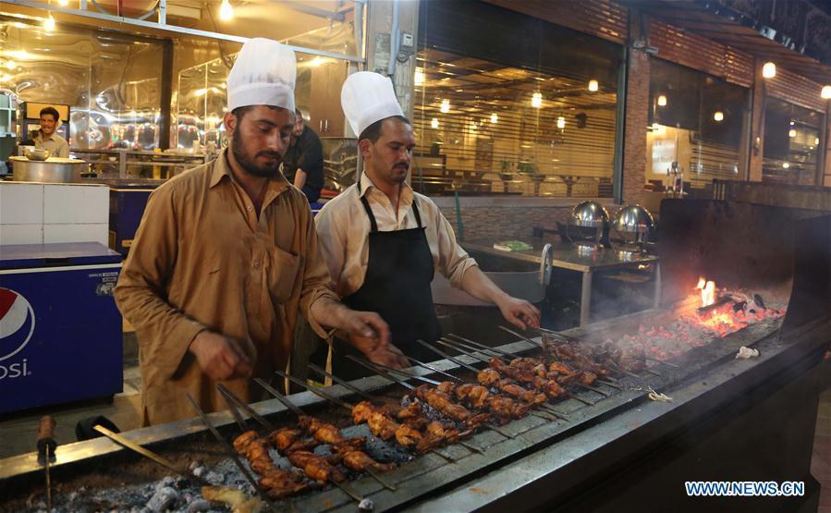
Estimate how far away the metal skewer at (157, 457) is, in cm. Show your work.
Edges: (93, 425), (207, 486)
True span ≈ 38.4 cm
Span in the image = √((207 - 93)² + (486 - 425)²) = 129 px
Focal length ≈ 620 px
Depth = focal length · true span / span in the image = 620 · 38.4 / 129 = 184.6 cm
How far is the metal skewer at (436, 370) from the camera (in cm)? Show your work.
Edges: (407, 357), (464, 383)
True span ≈ 29.7 cm
Span in the image = √((464 - 407)² + (383 - 357)²) = 63 px
Depth = focal length · true span / span in the image = 620 · 29.7 / 63 = 292.3 cm
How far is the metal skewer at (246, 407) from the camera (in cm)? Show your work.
Edges: (216, 385), (272, 431)
True span ≈ 26.3 cm
Span in the image = √((272 - 216)² + (431 - 385)²) = 72 px
Depth = focal length · true span / span in the image = 620 · 26.3 / 72 = 226.5 cm
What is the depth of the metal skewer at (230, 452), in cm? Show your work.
Edges: (189, 395), (232, 512)
True span ≈ 38.4 cm
Span in the image = √((232 - 189)² + (512 - 395)²) = 125 px
Depth = focal length · true span / span in the image = 620 · 38.4 / 125 = 190.5 cm
